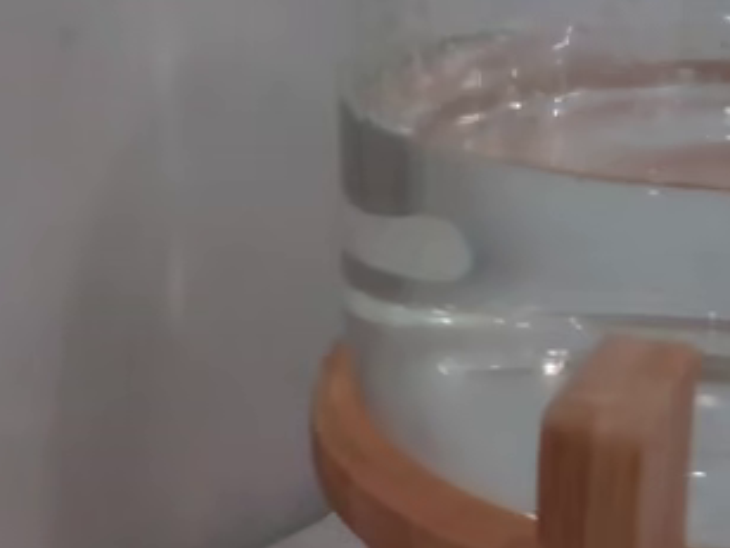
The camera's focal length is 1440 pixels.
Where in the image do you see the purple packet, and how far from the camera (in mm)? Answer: not in the image
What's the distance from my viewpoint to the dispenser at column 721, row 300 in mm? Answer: 229 millimeters
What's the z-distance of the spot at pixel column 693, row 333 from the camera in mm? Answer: 231 millimeters
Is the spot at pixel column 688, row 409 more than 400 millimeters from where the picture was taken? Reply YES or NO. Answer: NO
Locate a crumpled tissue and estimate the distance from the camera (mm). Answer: not in this picture
